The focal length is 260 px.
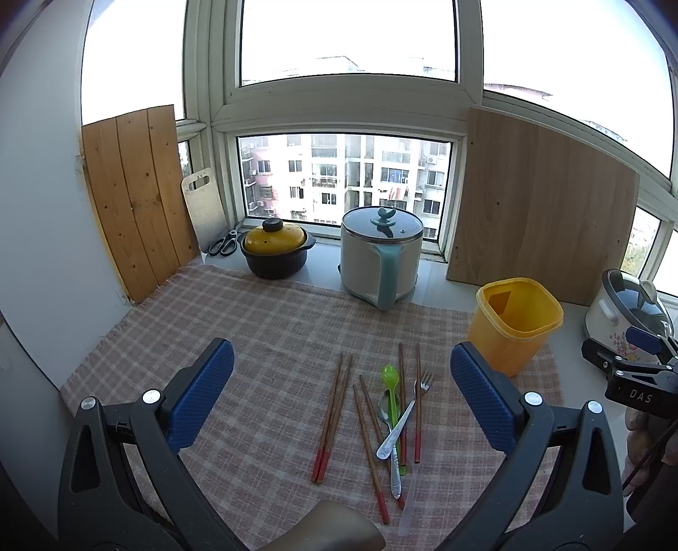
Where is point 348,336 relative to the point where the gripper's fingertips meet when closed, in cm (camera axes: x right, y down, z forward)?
(1.6, 8.9, 33.1)

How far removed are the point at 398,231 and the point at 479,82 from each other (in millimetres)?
409

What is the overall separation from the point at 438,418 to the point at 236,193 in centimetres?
81.9

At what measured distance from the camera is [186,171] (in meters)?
0.659

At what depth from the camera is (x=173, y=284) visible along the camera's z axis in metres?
0.577

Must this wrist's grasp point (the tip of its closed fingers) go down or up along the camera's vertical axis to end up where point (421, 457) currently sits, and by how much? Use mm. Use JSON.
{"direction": "down", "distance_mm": 217}

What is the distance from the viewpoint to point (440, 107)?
474 millimetres

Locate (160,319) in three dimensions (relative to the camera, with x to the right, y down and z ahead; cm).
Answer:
(-39.7, 11.4, 47.2)

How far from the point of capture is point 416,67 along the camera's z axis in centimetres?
46.1

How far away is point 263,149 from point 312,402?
701mm

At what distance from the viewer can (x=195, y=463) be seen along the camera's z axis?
24.1 centimetres

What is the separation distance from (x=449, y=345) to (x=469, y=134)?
43.7cm

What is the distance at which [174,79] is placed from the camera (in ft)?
1.643

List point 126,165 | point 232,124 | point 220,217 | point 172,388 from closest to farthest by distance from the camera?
point 172,388
point 126,165
point 232,124
point 220,217

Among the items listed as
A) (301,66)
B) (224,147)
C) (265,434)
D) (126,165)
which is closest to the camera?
(265,434)

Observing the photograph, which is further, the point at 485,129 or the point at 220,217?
the point at 220,217

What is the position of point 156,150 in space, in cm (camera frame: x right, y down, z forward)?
(-44.6, -28.5, 47.1)

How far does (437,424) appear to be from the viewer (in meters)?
0.308

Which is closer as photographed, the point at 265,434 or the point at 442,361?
the point at 265,434

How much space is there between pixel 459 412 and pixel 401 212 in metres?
0.419

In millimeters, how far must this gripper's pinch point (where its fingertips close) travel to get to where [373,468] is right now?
256

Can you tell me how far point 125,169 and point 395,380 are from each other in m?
0.681

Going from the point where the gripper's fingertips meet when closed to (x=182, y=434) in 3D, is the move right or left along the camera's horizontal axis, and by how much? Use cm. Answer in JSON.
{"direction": "left", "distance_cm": 5.1}

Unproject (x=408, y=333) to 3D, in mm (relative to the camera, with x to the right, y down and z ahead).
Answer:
(127, 122, 463)

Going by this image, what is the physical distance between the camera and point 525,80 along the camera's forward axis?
1.335 feet

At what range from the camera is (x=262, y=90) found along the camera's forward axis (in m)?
0.564
